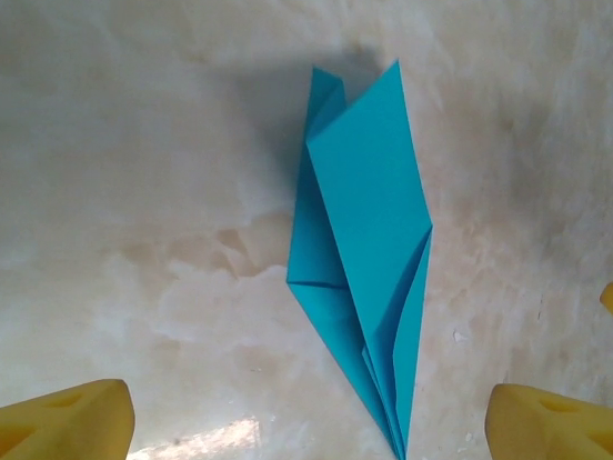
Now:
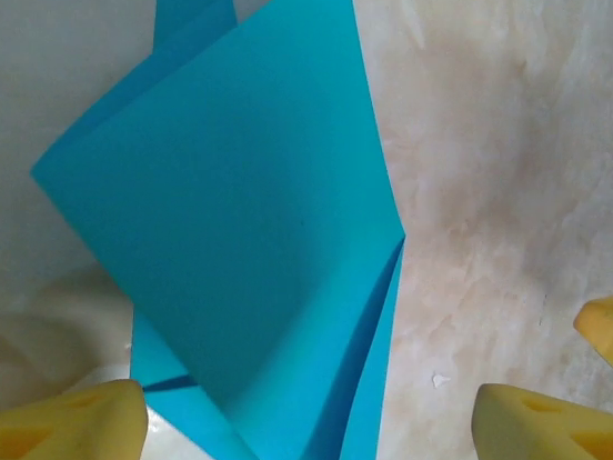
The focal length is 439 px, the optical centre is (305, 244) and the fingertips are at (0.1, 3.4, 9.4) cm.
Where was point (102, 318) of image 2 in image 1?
[277, 239]
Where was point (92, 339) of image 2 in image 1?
[272, 249]
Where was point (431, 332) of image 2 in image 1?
[452, 298]
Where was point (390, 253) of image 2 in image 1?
[423, 234]
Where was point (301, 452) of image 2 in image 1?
[374, 332]
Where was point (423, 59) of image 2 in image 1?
[442, 118]
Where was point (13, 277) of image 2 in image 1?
[246, 208]
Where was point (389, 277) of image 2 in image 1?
[422, 249]
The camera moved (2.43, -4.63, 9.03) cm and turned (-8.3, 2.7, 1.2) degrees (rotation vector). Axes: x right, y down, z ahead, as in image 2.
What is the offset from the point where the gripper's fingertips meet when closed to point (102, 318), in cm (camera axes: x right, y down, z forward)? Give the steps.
Same point in image 1: (277, 239)
Lens distortion: small
With the camera's turn undone = (277, 239) rotated by (8.3, -2.7, -1.2) degrees = (255, 176)
Parallax in x = 255 - 102 = 153 px
Pixels from centre = 255 - 305 = -50 px
Depth = (focal length * move right - pixels from centre * move ahead) / parallax = (439 * 2.43 - (-50) * 9.03) / 153 = (1066.77 - (-451.5)) / 153 = 1518.27 / 153 = 9.9 cm
Right of the camera = (x - centre x) * depth / focal length = (102 - 305) * 9.9 / 439 = -4.6 cm
Down from the camera = (y - centre y) * depth / focal length = (318 - 244) * 9.9 / 439 = 1.7 cm
From the fingertips = (right, down, depth) - fingertips = (-4.6, 1.7, 9.9) - (0.1, 3.4, 9.4) = (-4.7, -1.7, 0.5) cm
Is that point where the fingertips would close? maybe
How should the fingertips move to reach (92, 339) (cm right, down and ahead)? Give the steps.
Same point in image 1: (272, 249)
Lens distortion: small
With the camera's turn undone = (272, 249) rotated by (8.3, -2.7, -1.2) degrees = (250, 186)
Parallax in x = 250 - 92 = 158 px
Pixels from centre = 250 - 305 = -55 px
Depth = (focal length * move right - pixels from centre * move ahead) / parallax = (439 * 2.43 - (-55) * 9.03) / 158 = (1066.77 - (-496.65)) / 158 = 1563.42 / 158 = 9.9 cm
Right of the camera = (x - centre x) * depth / focal length = (92 - 305) * 9.9 / 439 = -4.8 cm
Down from the camera = (y - centre y) * depth / focal length = (339 - 244) * 9.9 / 439 = 2.1 cm
From the fingertips = (right, down, depth) - fingertips = (-4.8, 2.1, 9.9) - (0.1, 3.4, 9.4) = (-4.9, -1.3, 0.5) cm
Is that point where the fingertips would close? maybe
